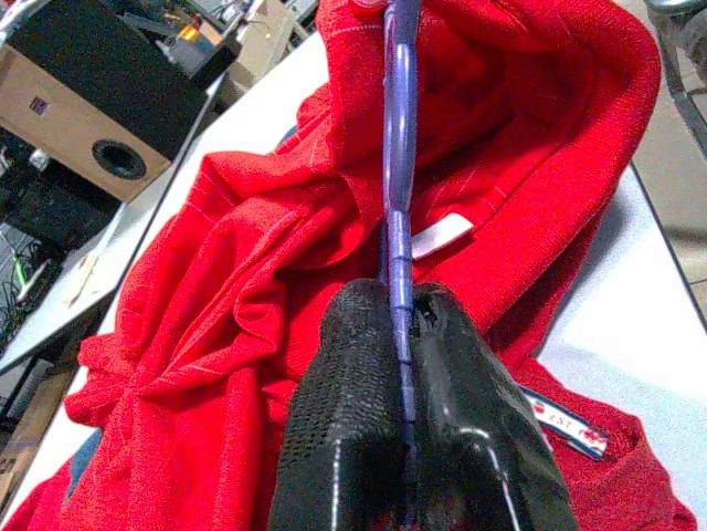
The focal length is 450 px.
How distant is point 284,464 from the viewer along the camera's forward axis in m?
0.059

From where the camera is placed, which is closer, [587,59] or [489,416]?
[489,416]

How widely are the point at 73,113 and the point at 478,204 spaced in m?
0.977

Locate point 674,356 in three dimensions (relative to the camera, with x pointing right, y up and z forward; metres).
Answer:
(0.120, -0.034, 0.168)

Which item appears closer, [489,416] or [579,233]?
[489,416]

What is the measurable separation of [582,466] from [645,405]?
1.65 inches

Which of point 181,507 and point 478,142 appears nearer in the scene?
point 181,507

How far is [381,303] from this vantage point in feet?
0.274

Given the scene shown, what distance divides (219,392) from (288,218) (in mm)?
71

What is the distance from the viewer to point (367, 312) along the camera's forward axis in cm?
7.9

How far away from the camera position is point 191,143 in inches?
38.99

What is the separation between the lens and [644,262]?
0.193m

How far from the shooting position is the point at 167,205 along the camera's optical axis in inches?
32.17

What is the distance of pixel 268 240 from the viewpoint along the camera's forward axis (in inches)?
6.50

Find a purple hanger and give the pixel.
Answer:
(397,165)

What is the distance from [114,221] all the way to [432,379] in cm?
119.6

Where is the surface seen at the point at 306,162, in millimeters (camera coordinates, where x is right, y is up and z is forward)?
(-17, 36, 156)

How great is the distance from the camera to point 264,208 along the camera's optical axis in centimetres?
17.4
